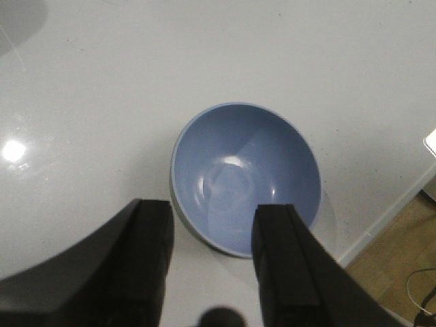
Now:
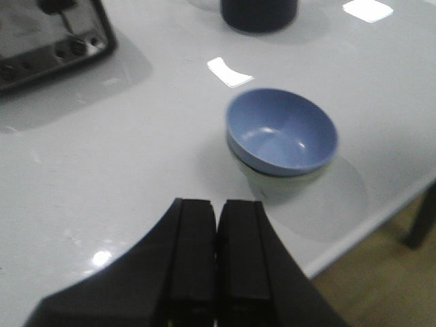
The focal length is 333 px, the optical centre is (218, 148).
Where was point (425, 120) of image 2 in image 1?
[405, 119]
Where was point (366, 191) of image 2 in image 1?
[337, 229]
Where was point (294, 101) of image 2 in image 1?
[262, 117]
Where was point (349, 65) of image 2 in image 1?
[324, 22]
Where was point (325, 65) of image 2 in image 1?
[294, 20]
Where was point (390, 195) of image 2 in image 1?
[361, 234]
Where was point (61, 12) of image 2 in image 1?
out of view
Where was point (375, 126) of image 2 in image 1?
[350, 128]
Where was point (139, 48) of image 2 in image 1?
out of view
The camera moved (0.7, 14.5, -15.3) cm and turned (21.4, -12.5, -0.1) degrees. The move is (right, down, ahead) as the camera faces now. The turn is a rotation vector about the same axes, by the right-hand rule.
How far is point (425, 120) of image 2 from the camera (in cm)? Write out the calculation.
Match in image 1: (405, 119)
Lens distortion: small
With the camera's turn undone = (405, 119) rotated by (-21.4, 12.5, 0.1) degrees = (528, 253)
Parallax in y = 253 − 120 = 133 px
Pixels from centre = 253 − 148 = 105 px
Depth = (focal length × move down − pixels from centre × move ahead) ÷ parallax = (333 × 14.5 − 105 × (-15.3)) ÷ 133 = (4828.5 − (-1606.5)) ÷ 133 = 6435 ÷ 133 = 48.4 cm
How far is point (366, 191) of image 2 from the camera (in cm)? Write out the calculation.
Match in image 1: (337, 229)
Lens distortion: small
With the camera's turn undone = (337, 229) rotated by (-21.4, 12.5, 0.1) degrees = (464, 405)
Parallax in y = 405 − 191 = 214 px
Pixels from centre = 405 − 148 = 257 px
Depth = (focal length × move down − pixels from centre × move ahead) ÷ parallax = (333 × 14.5 − 257 × (-15.3)) ÷ 214 = (4828.5 − (-3932.1)) ÷ 214 = 8760.6 ÷ 214 = 40.9 cm
